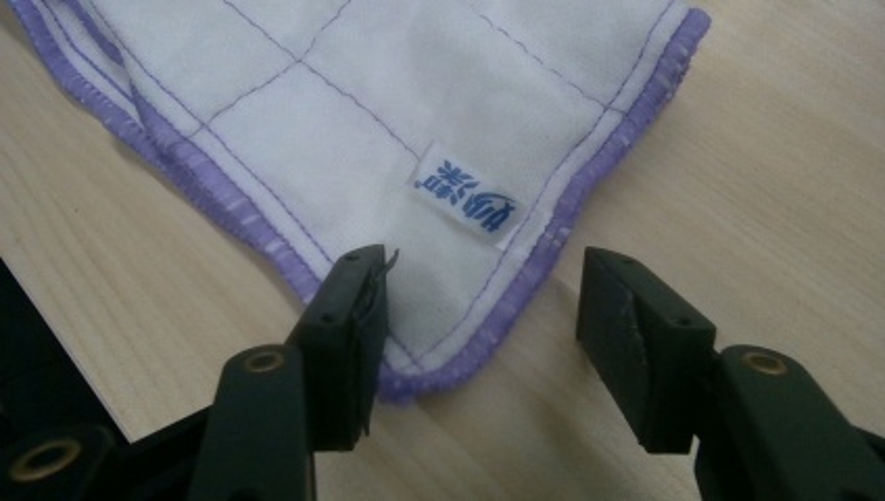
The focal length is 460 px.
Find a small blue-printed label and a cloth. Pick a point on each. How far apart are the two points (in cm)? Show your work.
Small blue-printed label: pixel (449, 184), depth ~ 10.3 cm
Cloth: pixel (414, 126), depth ~ 11.9 cm
Offset in the image plane ~ 2.0 cm
Depth offset = 11.9 - 10.3 = 1.6 cm
Total distance = sqrt(offset in the image plane**2 + depth offset**2) = sqrt(2.0**2 + 1.6**2) = 2.6 cm
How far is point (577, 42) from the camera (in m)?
0.124
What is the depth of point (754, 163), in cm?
12.5
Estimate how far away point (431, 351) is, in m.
0.096
